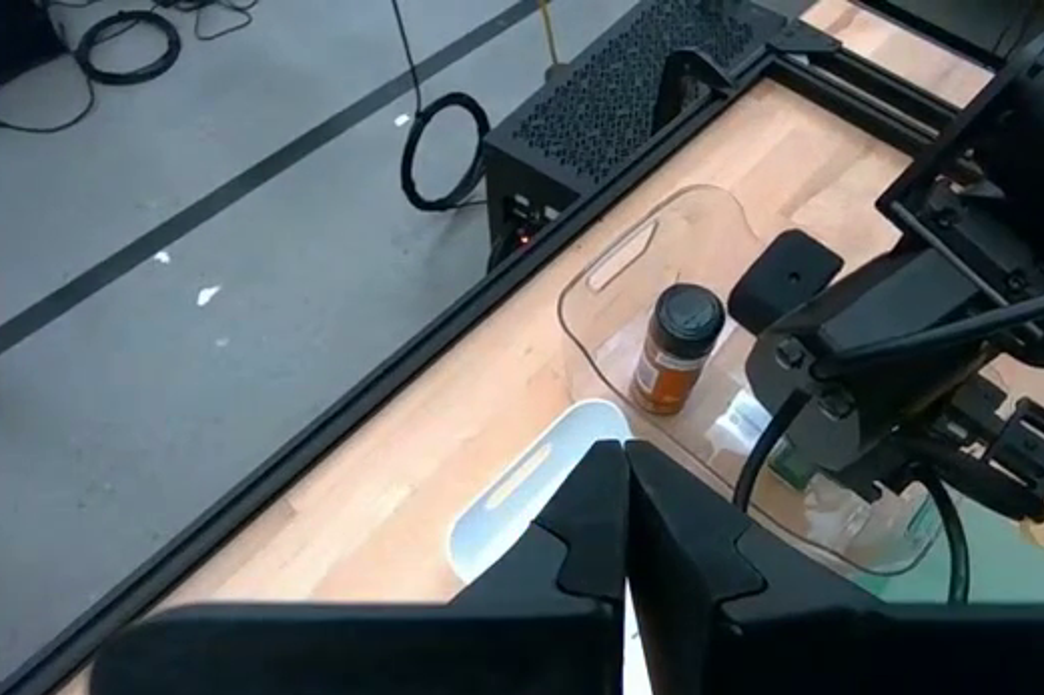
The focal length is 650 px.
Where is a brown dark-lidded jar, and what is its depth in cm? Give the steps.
Pixel: (686, 321)
Edge pixels: (647, 336), (704, 362)
Span in pixels = √((704 - 647)² + (362 - 336)²) = 63 px
True span ≈ 4.1 cm
Depth = focal length · true span / span in pixels = 650 · 4.1 / 63 = 42.3 cm
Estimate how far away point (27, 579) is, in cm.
122.0
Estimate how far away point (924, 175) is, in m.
0.23
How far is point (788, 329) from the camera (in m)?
0.25
